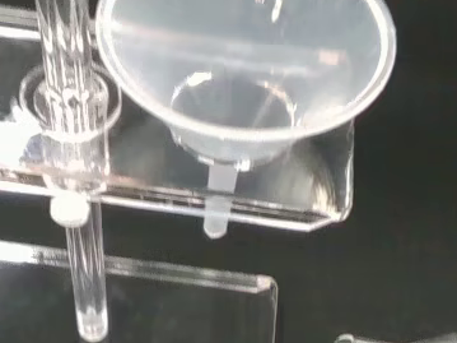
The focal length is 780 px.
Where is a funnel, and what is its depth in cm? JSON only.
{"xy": [255, 58], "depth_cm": 27.2}
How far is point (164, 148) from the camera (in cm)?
26.3
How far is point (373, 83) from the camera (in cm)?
22.8
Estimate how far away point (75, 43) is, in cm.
25.3
